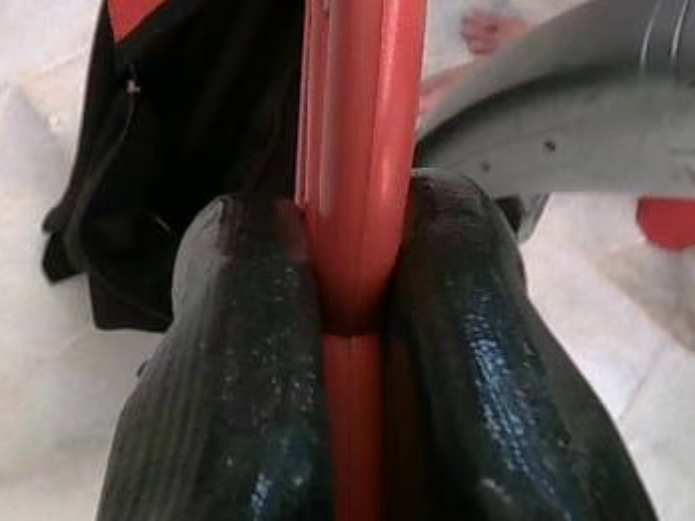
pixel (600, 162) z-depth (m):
0.360
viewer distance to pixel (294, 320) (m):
0.067
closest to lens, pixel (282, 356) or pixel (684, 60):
pixel (282, 356)
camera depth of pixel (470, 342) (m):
0.066
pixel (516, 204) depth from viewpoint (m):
0.444
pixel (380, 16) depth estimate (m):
0.074
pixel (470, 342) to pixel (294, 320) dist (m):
0.014
